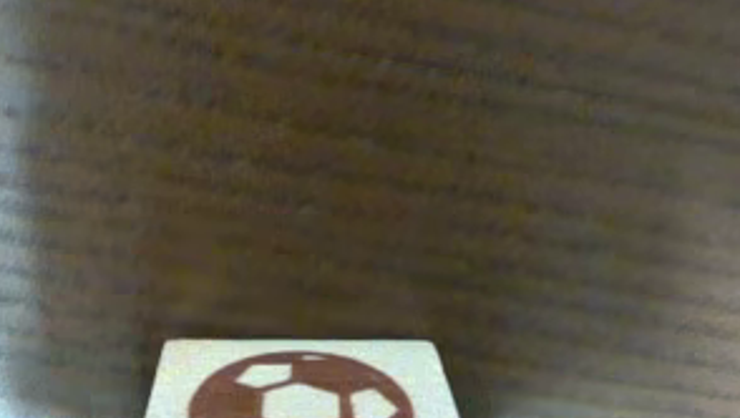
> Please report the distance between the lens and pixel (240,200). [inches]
3.4in
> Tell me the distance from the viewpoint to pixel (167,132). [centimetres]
8.3cm
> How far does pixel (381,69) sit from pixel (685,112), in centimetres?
3.2cm
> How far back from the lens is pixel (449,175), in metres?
0.088m
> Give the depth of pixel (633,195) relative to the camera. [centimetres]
9.1cm
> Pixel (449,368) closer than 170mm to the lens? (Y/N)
Y
